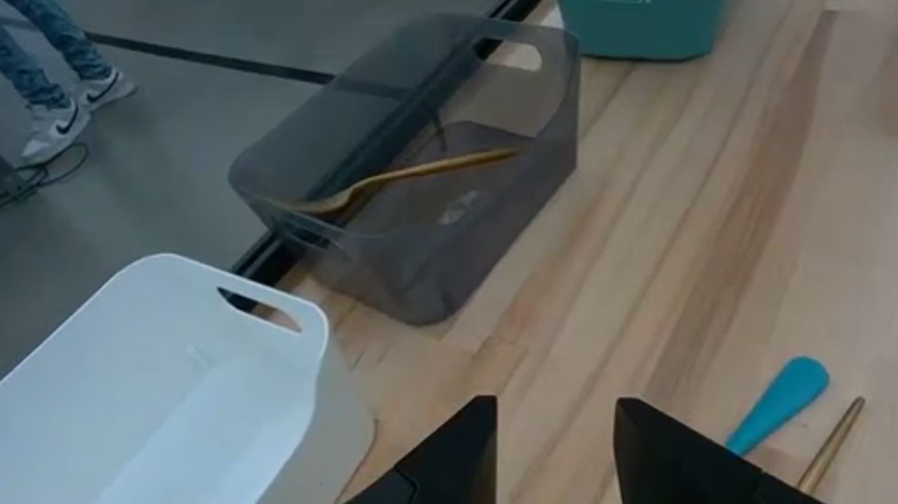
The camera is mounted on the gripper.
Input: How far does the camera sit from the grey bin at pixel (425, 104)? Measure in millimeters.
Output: Somewhere near 454 millimeters.
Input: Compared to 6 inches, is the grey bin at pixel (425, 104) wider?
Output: Yes.
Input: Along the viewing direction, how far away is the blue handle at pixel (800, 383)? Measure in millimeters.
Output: 279 millimeters, roughly.
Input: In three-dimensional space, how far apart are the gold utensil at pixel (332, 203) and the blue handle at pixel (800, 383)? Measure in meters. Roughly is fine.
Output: Roughly 0.27 meters.
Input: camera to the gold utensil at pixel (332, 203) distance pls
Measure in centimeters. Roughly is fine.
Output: Looks like 35 centimeters.
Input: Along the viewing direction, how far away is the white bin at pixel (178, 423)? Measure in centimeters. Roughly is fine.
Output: Approximately 33 centimeters.
